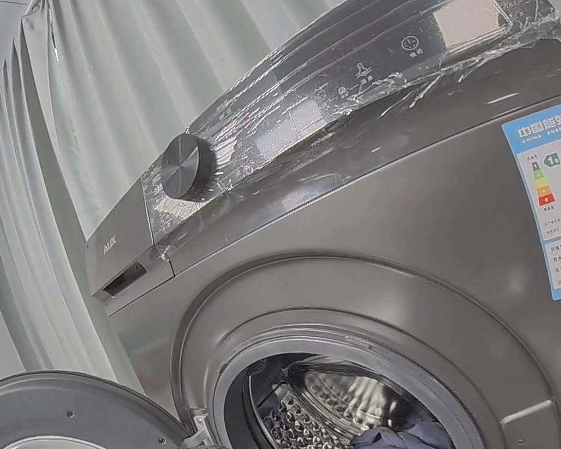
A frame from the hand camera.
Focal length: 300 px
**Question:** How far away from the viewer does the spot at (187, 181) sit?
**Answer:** approximately 25.7 cm

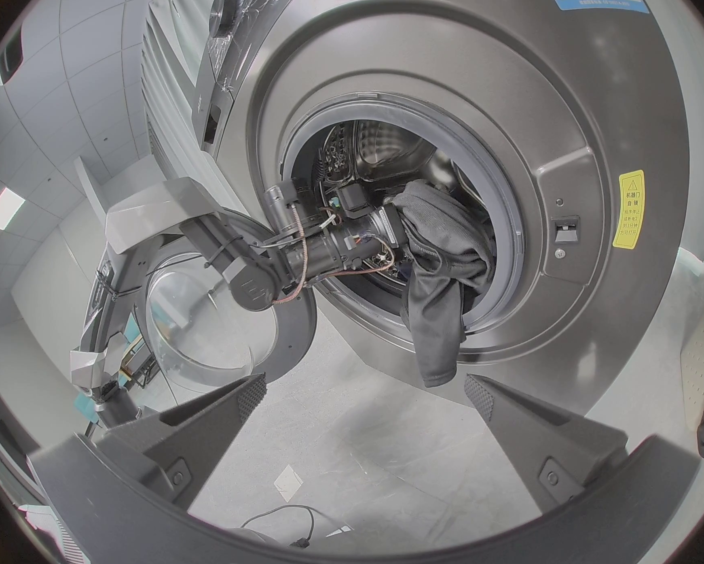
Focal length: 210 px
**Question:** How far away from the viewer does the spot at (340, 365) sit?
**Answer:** approximately 68.3 cm

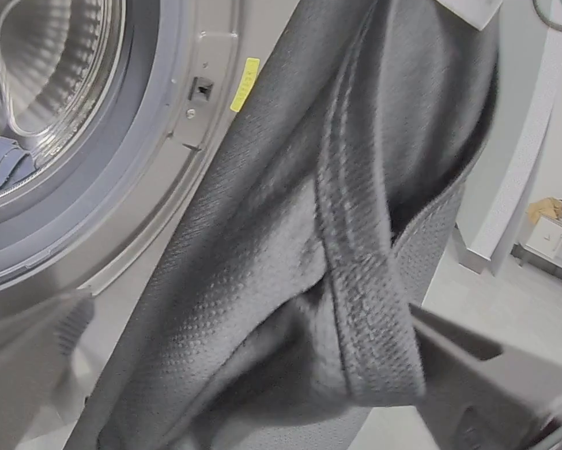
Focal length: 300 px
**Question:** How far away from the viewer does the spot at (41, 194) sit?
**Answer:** approximately 20.0 cm

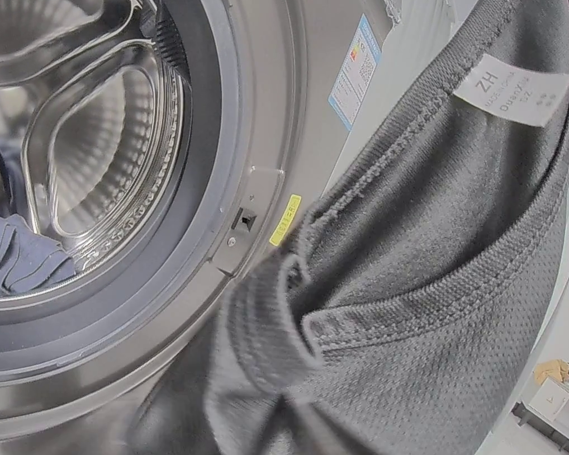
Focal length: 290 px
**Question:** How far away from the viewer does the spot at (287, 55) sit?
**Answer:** approximately 22.5 cm

